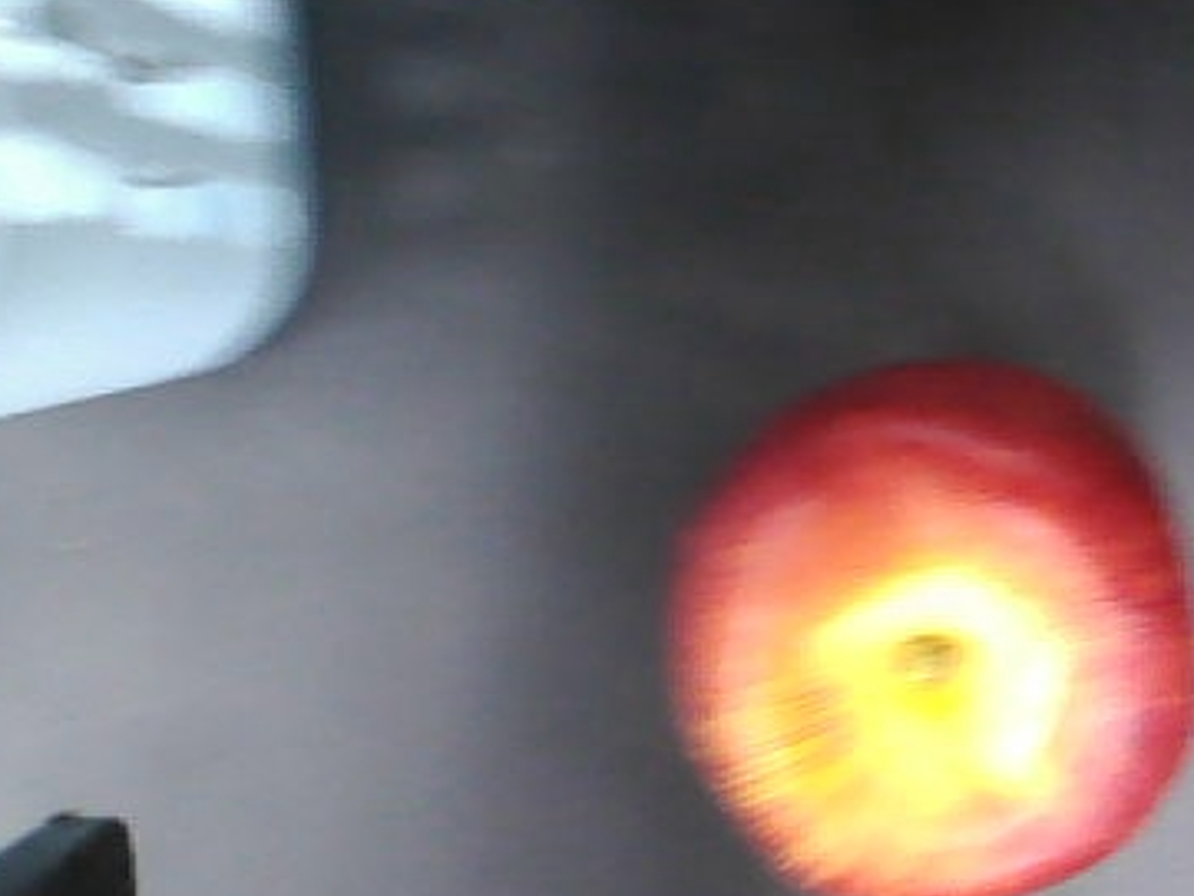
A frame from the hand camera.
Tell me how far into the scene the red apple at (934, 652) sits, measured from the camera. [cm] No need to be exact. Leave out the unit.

22

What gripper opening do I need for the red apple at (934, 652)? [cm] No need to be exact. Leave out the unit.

7

